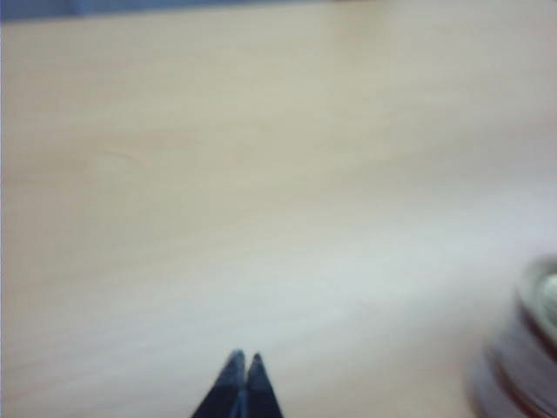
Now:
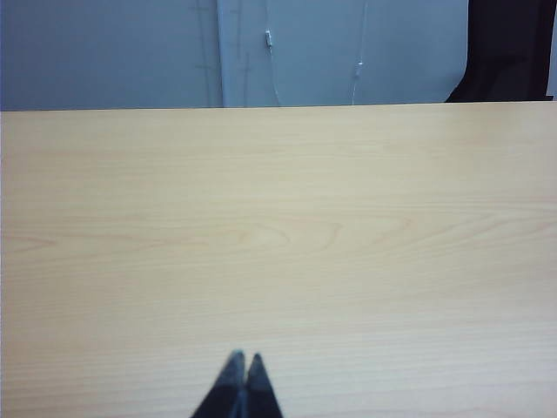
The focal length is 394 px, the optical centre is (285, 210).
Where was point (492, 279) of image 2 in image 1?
[354, 175]
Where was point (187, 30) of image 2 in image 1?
out of view
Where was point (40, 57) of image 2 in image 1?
out of view
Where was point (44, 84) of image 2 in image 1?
out of view
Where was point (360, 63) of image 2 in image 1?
out of view
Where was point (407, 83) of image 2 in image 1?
out of view
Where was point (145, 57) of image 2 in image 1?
out of view
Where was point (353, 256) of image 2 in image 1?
[216, 171]
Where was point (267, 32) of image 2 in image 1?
out of view
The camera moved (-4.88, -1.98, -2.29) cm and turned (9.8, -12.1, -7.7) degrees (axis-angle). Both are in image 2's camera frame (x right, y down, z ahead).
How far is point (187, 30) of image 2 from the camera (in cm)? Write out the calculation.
Match in image 1: out of view, so can't triangulate
Depth ≈ 180.7 cm
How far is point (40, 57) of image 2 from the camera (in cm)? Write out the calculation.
Match in image 1: out of view, so can't triangulate
Depth ≈ 180.3 cm
